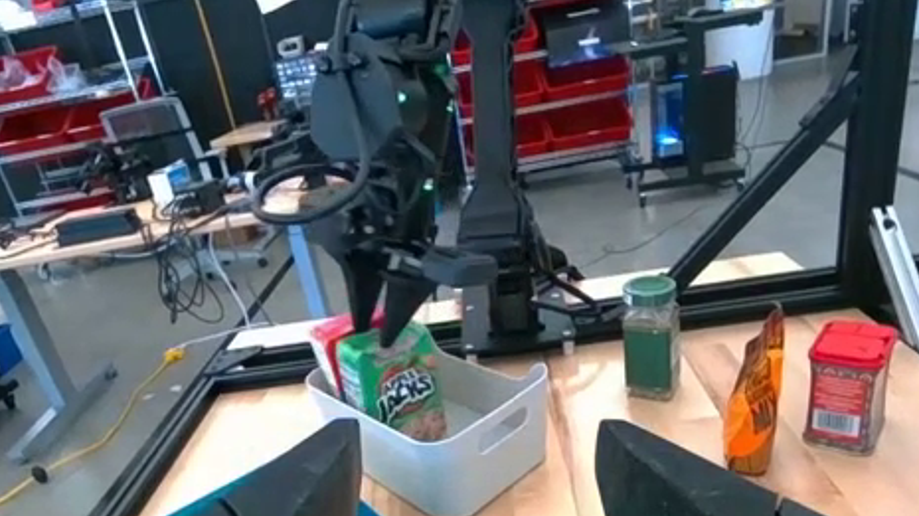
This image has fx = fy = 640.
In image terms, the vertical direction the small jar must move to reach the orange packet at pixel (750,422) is down.
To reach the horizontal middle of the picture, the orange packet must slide left.
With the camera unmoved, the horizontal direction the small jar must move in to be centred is left.
